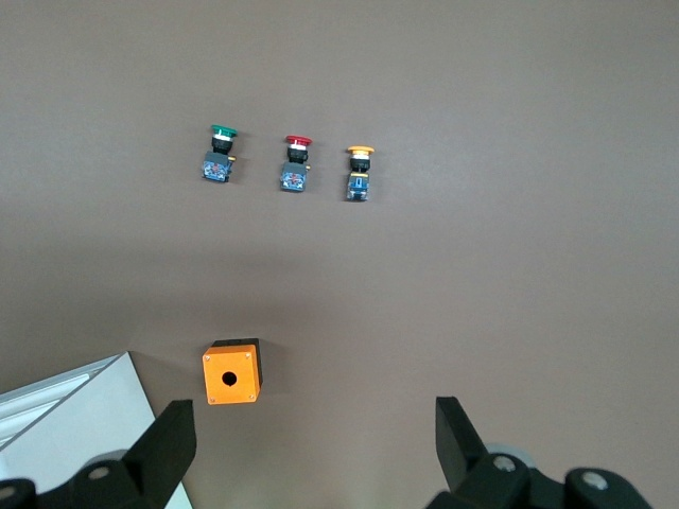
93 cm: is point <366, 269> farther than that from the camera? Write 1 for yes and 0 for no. 0
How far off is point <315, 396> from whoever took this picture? 67.1 cm
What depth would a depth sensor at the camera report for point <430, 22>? 59.4 cm
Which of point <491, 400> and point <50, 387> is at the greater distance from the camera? Point <491, 400>
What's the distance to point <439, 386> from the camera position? 67.1 cm
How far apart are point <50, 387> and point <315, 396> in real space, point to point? 38.5 cm
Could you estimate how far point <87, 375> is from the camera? 57.9 cm
